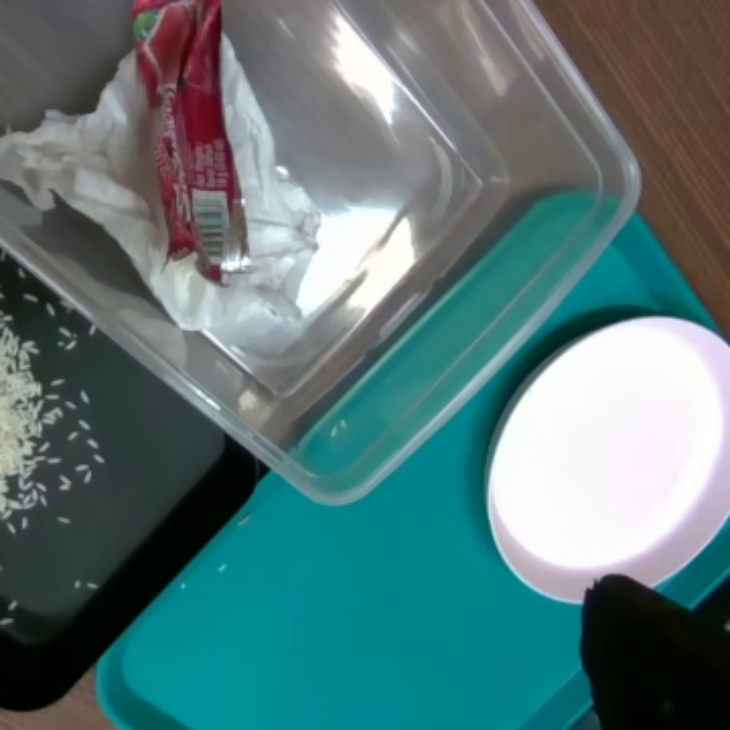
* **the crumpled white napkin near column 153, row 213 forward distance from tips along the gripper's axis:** 20.1 cm.
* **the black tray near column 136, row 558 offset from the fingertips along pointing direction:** 20.9 cm.
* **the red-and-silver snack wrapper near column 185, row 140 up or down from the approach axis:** Up.
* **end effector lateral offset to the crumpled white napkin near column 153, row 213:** Left 4.9 cm.
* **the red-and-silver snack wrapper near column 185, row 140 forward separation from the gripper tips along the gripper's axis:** 21.1 cm.
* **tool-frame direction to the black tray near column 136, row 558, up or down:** Down.
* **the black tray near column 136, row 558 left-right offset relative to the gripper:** Left 7.5 cm.
